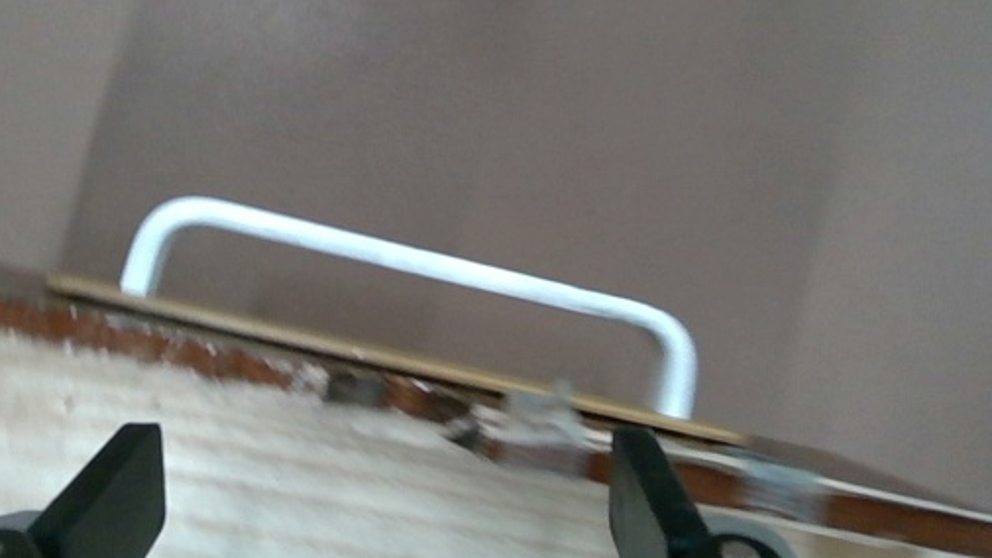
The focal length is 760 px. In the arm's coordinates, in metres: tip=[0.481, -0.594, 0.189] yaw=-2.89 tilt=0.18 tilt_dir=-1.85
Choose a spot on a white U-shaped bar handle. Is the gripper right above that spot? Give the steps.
White U-shaped bar handle: at (177, 215)
Where the gripper would land: (376, 337)
Offset right in the image ≈ -0.093 m
Offset up in the image ≈ 0.060 m
Image right, in the arm's axes = (cos(yaw), sin(yaw)) = (cos(-2.89), sin(-2.89)) = (-0.969, -0.249)
Image up, in the arm's axes = (-sin(yaw), cos(yaw)) = (0.249, -0.969)
Move = offset right × image right + offset up × image up = -0.093 × (-0.969, -0.249) + 0.060 × (0.249, -0.969) = (0.105, -0.035) m
Goal = tip + move = (0.481, -0.594) + (0.105, -0.035) = (0.586, -0.629) m
Distance to move = √(0.105² + (-0.035)²) = 0.111 m
Lined up (within 0.02 m)? 0.111 ≥ 0.02, so no
